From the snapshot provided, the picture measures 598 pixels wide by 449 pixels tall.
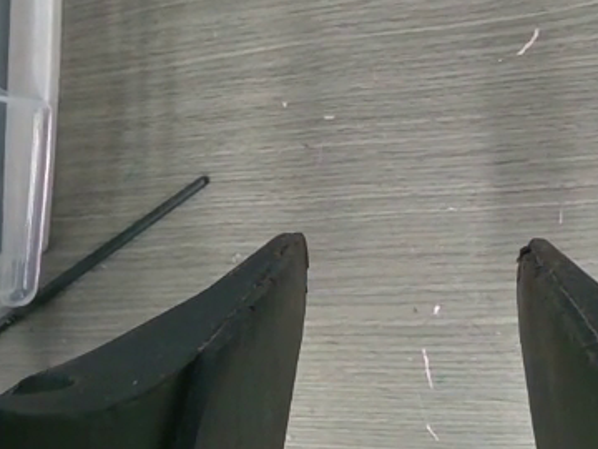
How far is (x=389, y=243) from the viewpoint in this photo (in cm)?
29.6

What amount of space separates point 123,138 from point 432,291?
0.162 m

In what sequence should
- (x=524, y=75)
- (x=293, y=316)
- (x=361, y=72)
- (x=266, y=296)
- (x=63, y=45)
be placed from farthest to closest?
(x=63, y=45)
(x=361, y=72)
(x=524, y=75)
(x=293, y=316)
(x=266, y=296)

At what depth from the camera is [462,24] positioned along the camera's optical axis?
10.69 inches

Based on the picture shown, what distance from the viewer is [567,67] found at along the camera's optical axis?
0.837 feet

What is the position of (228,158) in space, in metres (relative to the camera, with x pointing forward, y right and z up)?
(0.327, -0.030, 0.030)

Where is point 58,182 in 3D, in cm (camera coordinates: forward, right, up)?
(37.0, -11.3, 2.2)

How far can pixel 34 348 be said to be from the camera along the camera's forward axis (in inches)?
15.29

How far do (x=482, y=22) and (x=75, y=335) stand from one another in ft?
0.804

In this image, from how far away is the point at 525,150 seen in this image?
266 mm

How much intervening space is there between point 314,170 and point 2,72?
0.121 metres

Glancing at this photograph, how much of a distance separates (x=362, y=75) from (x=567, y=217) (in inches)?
3.96

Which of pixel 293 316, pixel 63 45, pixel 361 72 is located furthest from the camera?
pixel 63 45

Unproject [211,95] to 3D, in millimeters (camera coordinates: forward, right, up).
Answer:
(327, -37, 58)

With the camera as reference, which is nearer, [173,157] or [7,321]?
[173,157]

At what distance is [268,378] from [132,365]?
0.035m

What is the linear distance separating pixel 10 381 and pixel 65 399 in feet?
1.156

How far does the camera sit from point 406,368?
29.9cm

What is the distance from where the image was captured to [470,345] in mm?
285

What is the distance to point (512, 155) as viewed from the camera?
0.882ft

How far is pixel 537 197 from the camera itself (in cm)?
26.6

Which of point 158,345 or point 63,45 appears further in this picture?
point 63,45
